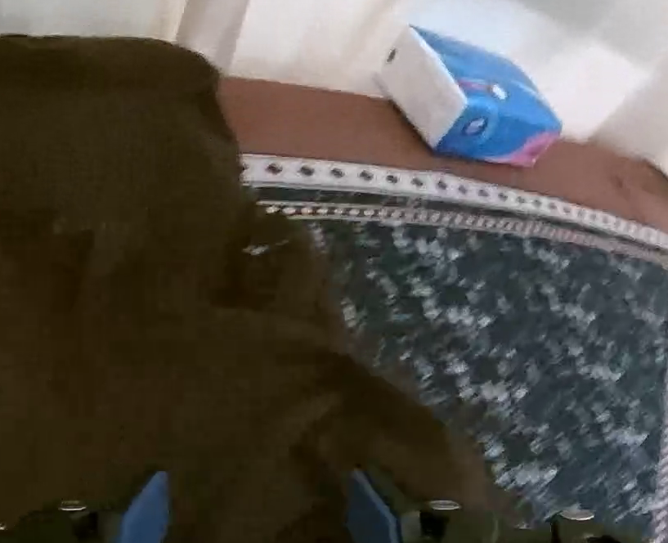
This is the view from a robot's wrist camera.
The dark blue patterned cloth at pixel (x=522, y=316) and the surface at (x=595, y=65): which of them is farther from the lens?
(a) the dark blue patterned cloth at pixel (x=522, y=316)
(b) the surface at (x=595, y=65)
(b) the surface at (x=595, y=65)
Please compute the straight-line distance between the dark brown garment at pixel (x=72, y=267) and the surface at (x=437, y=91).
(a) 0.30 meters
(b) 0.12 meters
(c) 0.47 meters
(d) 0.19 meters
(a) 0.30 meters
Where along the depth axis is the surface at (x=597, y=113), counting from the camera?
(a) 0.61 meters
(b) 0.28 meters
(a) 0.61 meters
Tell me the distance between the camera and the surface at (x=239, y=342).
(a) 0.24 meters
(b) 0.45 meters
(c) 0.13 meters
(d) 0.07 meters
(a) 0.24 meters
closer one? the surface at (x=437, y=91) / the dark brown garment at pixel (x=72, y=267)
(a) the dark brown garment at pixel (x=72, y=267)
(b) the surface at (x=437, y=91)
(a) the dark brown garment at pixel (x=72, y=267)
